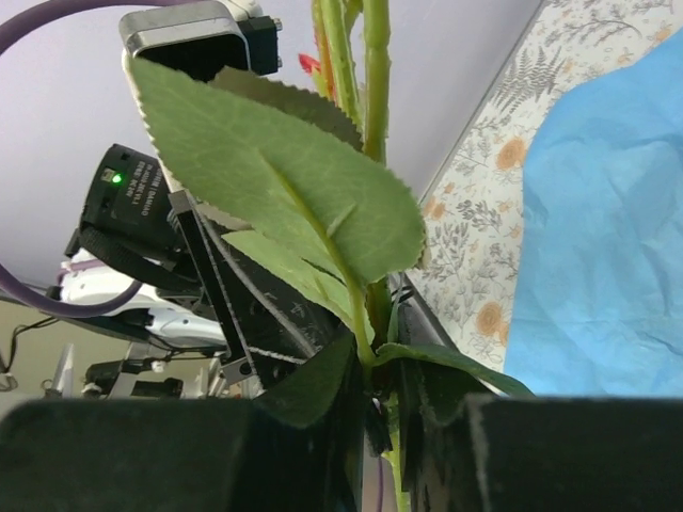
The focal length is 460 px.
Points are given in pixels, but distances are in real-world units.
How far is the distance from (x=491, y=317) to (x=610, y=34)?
0.346m

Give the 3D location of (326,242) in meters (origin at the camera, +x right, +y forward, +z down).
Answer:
(-0.003, 0.092, -0.003)

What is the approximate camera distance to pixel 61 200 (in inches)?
28.47

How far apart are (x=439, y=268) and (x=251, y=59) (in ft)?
1.578

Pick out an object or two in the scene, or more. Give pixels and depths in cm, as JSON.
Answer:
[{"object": "broad leaf", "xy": [281, 192], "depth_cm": 8.5}]

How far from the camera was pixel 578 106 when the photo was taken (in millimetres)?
468

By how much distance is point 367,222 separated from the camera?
0.288ft

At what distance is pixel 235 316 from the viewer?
7.73 inches

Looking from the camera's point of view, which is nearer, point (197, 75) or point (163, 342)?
point (197, 75)

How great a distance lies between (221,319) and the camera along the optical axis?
0.211 meters

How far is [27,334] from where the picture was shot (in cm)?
77.7

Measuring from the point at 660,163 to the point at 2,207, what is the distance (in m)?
0.838

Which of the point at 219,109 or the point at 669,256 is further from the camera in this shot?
the point at 669,256

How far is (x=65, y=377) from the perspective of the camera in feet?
2.397

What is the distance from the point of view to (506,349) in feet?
1.475

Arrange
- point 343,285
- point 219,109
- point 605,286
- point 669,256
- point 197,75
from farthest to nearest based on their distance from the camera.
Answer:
point 605,286
point 669,256
point 197,75
point 343,285
point 219,109

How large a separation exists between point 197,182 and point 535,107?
1.895 feet

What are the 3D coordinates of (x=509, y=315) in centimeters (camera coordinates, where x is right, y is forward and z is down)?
(18.3, 48.6, 6.4)
